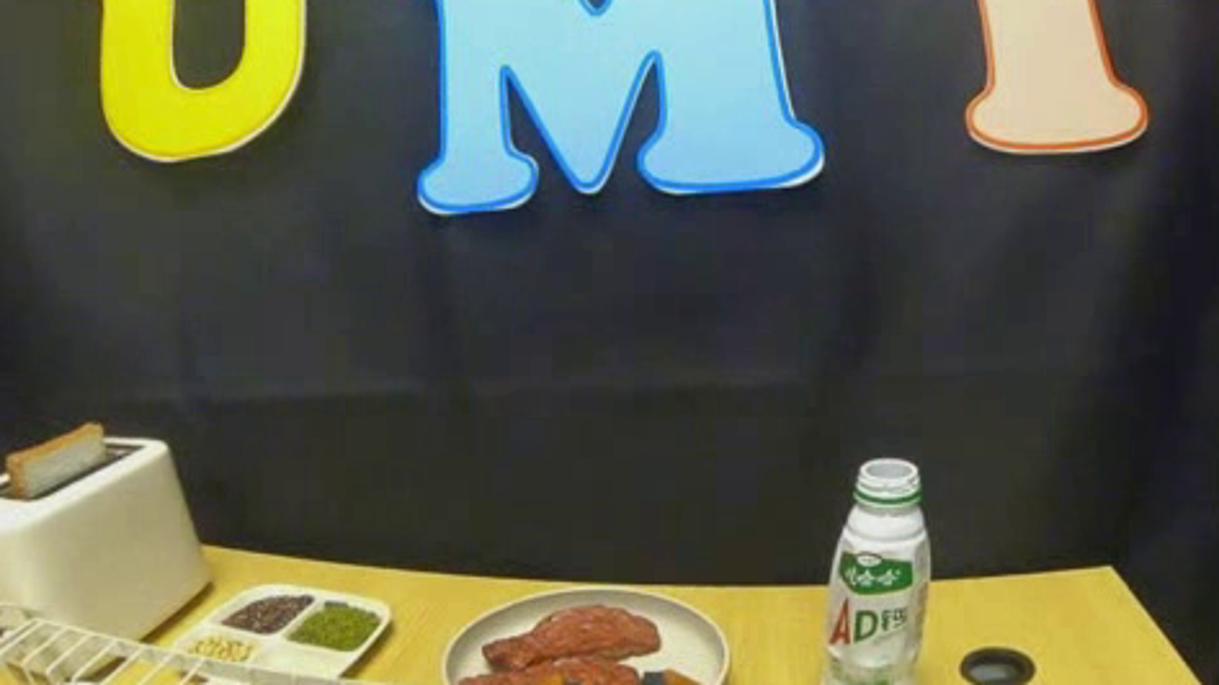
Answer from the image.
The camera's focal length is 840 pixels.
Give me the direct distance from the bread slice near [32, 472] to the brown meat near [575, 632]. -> Somewhere around 467 mm.
